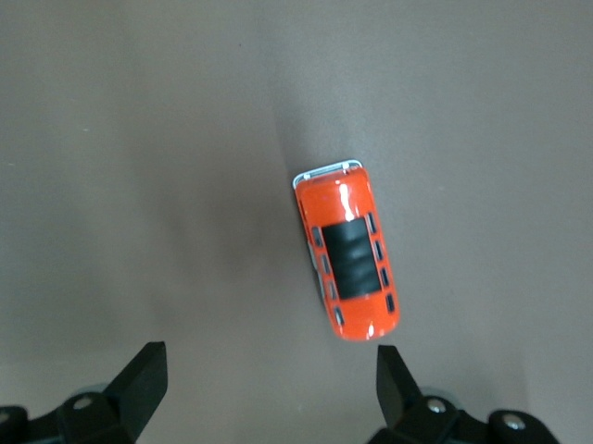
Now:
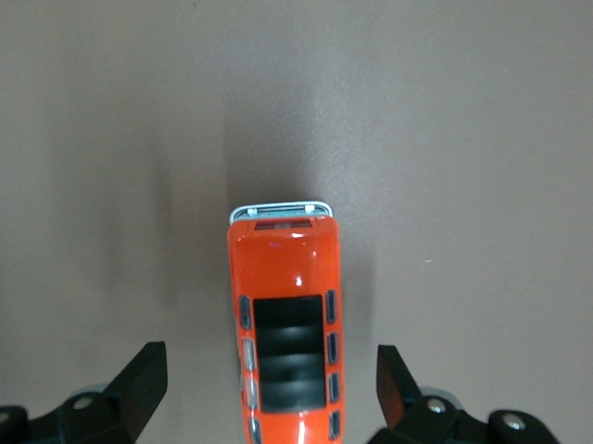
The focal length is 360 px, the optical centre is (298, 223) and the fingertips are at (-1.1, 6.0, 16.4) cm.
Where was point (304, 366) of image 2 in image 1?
[362, 265]
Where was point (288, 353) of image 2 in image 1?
[350, 258]
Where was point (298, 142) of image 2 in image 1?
[329, 122]
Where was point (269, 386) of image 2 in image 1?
[341, 282]
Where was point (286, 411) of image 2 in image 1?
[356, 297]
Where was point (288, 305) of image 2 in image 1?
[344, 227]
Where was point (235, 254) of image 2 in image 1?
[303, 201]
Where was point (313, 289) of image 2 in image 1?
[358, 213]
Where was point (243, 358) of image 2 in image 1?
[321, 268]
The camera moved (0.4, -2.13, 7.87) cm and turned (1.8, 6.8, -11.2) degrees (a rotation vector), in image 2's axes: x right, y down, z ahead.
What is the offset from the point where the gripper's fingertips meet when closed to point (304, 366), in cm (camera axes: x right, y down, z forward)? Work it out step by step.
Match in image 1: (362, 265)
Lens distortion: small
Without the rotation = (362, 265) rotated by (-1.8, -6.8, 11.2) degrees = (309, 283)
Shift in y = 283 − 366 = -83 px
Pixels from centre = 283 − 223 = 60 px
Depth = (focal length × move down − pixels from centre × move ahead) / shift = (360 × (-2.13) − 60 × 7.87) / (-83) = (-766.8 − 472.2) / (-83) = -1239 / (-83) = 14.9 cm
Right of the camera = (x − centre x) × depth / focal length = (304 − 298) × 14.9 / 360 = 0.2 cm
Down from the camera = (y − centre y) × depth / focal length = (366 − 223) × 14.9 / 360 = 5.9 cm
Offset = (right, down, depth) − fingertips = (0.2, 5.9, 14.9) − (-1.1, 6.0, 16.4) = (1.3, -0.1, -1.5) cm
Between the fingers? yes
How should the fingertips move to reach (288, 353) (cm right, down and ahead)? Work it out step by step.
Match in image 1: (350, 258)
Lens distortion: small
Without the rotation = (350, 258) rotated by (-1.8, -6.8, 11.2) degrees = (298, 274)
Shift in y = 274 − 353 = -79 px
Pixels from centre = 274 − 223 = 51 px
Depth = (focal length × move down − pixels from centre × move ahead) / shift = (360 × (-2.13) − 51 × 7.87) / (-79) = (-766.8 − 401.37) / (-79) = -1168.17 / (-79) = 14.8 cm
Right of the camera = (x − centre x) × depth / focal length = (288 − 298) × 14.8 / 360 = -0.4 cm
Down from the camera = (y − centre y) × depth / focal length = (353 − 223) × 14.8 / 360 = 5.3 cm
Offset = (right, down, depth) − fingertips = (-0.4, 5.3, 14.8) − (-1.1, 6.0, 16.4) = (0.7, -0.7, -1.6) cm
Between the fingers? yes
